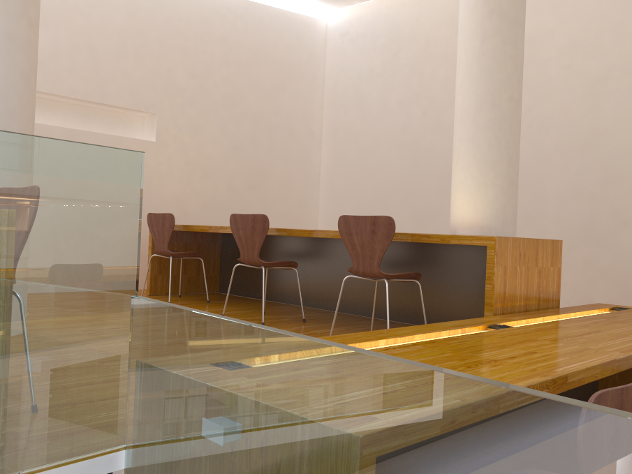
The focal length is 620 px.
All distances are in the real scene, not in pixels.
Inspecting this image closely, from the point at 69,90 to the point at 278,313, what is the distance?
2624 millimetres

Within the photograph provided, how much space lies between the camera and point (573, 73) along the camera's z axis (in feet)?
17.4

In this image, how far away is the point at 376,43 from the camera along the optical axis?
268 inches

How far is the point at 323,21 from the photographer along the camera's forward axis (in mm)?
7307

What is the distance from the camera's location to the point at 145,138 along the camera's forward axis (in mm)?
5882

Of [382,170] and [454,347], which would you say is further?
[382,170]

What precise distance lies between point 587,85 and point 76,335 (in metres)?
4.93

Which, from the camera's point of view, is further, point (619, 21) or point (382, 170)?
point (382, 170)

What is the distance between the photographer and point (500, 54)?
3936 millimetres

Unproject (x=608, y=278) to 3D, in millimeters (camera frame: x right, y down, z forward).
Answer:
(2362, 332, 5060)

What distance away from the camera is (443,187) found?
6.17 m

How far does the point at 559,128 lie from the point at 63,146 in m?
4.82

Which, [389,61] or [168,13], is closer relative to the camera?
[168,13]

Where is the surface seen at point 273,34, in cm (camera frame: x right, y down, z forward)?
(-47, -222, 675)

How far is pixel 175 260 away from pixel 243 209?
136cm

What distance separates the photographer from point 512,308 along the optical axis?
314 centimetres

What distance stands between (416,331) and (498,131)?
6.76ft

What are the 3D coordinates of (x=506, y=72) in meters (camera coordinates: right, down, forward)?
(1.21, -1.04, 3.94)

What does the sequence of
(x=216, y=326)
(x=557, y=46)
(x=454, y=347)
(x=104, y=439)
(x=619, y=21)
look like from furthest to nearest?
(x=557, y=46)
(x=619, y=21)
(x=454, y=347)
(x=104, y=439)
(x=216, y=326)

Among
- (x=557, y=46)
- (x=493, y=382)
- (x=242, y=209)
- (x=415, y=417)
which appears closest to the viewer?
(x=493, y=382)

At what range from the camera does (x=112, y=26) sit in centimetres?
540

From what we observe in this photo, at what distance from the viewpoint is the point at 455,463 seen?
2.73 ft

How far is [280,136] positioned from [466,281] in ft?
11.6
